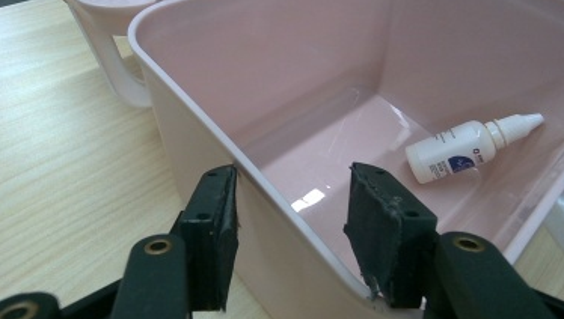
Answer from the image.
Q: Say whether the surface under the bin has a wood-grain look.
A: Yes, the surface has a light wood-grain look.
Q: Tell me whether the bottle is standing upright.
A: No, the bottle is lying on its side.
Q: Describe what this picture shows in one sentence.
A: A black two-fingered gripper straddles the wall of a pale pink plastic bin on a light wood-grain surface, with a small white bottle lying inside the bin.
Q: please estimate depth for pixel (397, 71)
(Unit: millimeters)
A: 291
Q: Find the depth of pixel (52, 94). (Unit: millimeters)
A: 270
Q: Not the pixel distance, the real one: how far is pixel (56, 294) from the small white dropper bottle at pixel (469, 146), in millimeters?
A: 276
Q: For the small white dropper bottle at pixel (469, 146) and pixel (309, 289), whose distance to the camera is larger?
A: small white dropper bottle at pixel (469, 146)
